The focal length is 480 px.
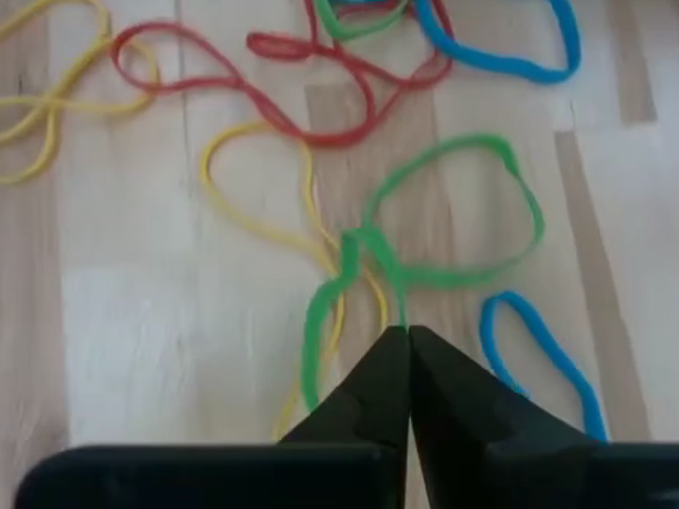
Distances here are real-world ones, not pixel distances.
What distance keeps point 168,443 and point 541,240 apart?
14.5 cm

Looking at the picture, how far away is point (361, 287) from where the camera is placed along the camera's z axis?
16.3cm

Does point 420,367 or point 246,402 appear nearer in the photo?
point 420,367

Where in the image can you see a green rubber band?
(460, 214)

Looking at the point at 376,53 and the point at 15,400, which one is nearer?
the point at 15,400

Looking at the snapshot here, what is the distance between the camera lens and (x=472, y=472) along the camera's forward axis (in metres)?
0.061

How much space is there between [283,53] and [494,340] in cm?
12.7

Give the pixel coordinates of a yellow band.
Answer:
[262, 191]

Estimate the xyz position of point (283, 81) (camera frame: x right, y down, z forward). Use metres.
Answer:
(-0.020, -0.062, 0.174)

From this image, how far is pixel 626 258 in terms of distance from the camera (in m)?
0.168

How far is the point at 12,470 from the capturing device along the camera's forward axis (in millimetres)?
151

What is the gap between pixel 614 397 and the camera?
15.9 centimetres

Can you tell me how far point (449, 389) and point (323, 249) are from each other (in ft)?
0.320

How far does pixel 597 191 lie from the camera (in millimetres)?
171

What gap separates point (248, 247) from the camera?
164mm

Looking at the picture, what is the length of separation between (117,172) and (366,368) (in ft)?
0.416

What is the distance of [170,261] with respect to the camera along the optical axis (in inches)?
6.40

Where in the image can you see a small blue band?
(533, 353)

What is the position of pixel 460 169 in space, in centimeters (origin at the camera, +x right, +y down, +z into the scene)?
(4.4, -3.1, 17.1)

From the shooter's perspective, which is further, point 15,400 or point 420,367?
point 15,400
